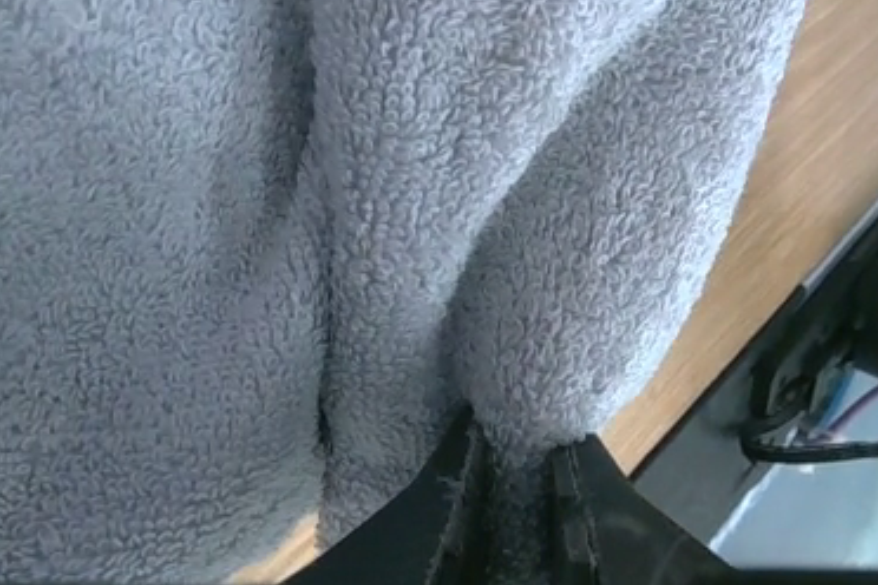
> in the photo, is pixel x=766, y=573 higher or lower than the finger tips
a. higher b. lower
b.
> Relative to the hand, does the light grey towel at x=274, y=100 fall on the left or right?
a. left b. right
a.
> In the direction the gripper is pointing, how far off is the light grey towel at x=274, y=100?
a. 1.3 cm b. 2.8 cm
b.
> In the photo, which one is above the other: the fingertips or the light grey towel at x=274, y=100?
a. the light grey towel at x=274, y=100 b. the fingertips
a.
